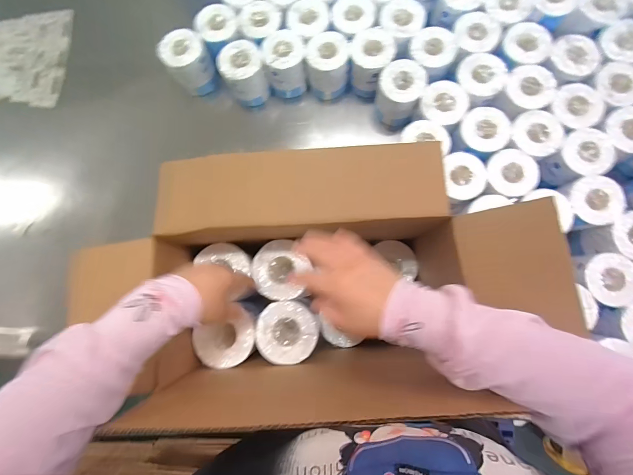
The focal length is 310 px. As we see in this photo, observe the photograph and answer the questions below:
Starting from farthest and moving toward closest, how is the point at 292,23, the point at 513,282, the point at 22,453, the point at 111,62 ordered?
the point at 111,62, the point at 292,23, the point at 513,282, the point at 22,453

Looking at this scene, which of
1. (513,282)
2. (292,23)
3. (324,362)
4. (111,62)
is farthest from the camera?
(111,62)

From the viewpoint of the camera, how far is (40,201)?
85.2cm

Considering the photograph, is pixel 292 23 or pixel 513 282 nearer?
pixel 513 282

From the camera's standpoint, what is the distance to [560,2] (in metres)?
0.666

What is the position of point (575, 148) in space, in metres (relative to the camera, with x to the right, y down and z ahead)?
(0.525, -0.180, 0.619)

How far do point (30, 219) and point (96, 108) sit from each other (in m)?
0.368

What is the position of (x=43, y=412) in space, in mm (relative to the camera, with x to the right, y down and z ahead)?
(-228, 146, 256)

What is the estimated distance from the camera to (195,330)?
0.498 metres

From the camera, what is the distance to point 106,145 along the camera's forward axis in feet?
3.088

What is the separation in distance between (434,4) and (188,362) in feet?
2.977

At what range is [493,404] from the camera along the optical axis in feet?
0.950

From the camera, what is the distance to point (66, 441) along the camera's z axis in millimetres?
264

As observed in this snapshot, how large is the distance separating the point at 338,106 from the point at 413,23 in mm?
241

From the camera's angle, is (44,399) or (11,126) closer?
(44,399)

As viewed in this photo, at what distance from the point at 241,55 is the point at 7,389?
0.700 meters

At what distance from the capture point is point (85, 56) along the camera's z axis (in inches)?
34.36

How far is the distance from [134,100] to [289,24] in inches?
22.68

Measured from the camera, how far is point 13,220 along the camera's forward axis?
851mm

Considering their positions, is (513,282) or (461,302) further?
(513,282)

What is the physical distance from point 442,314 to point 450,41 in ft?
2.143

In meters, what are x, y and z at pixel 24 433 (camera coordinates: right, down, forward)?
(-0.234, 0.157, 0.245)

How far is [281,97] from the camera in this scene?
31.35 inches
